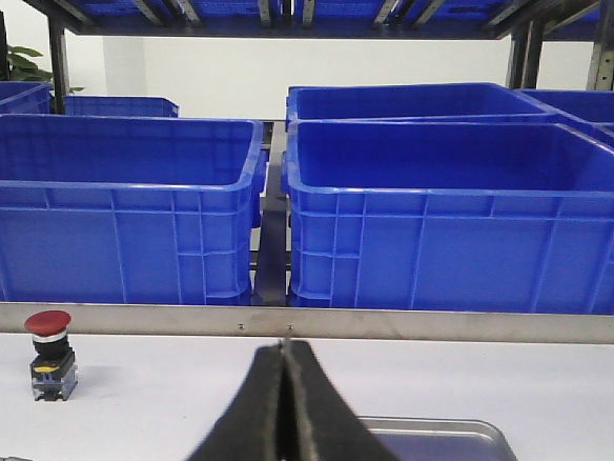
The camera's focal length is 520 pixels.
To line the hand up with the silver-grey tray seen at <468, 460>, how far left or right, and how far up or down? Report lengths in cm. Round it. Answer in JSON. Count right and down as positive.
Answer: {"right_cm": 14, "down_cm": 23}
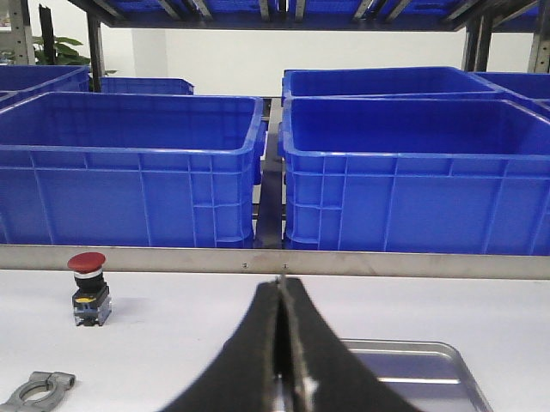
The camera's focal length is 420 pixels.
To line the hand up with the silver-grey tray seen at <428, 372>, how far left or right, and how far up or down? Report lengths in cm. Round it. Answer in JSON. Positive means right and down.
Answer: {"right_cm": 14, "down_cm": 23}
